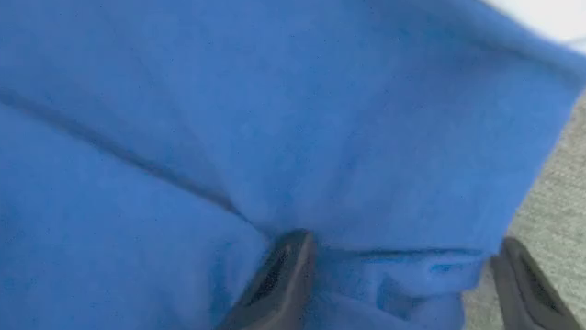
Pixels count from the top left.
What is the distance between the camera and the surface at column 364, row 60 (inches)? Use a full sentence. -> The camera is 4.0 in from the surface at column 364, row 60.
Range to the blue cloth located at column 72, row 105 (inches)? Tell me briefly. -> Looks like 4.5 in.
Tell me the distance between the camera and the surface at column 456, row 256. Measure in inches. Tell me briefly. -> About 3.6 in from the camera.
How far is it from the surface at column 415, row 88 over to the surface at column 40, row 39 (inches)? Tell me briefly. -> Estimated: 3.3 in.
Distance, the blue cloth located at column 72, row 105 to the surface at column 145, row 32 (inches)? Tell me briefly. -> roughly 1.0 in
